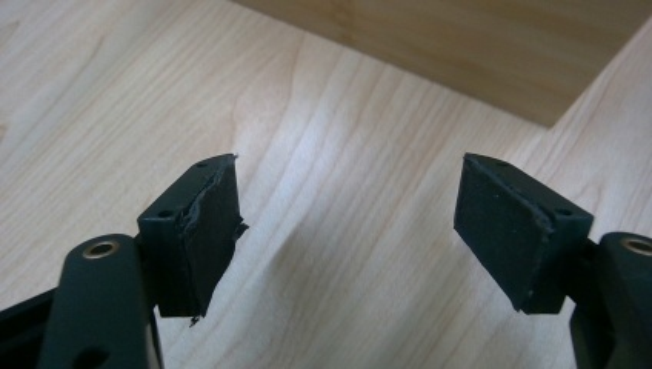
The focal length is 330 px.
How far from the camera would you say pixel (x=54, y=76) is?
6.7 inches

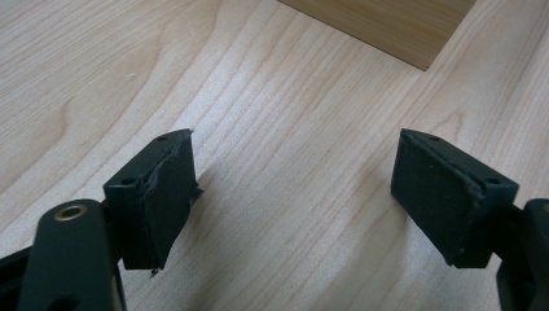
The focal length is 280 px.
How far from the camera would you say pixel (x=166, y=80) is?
4.8 inches

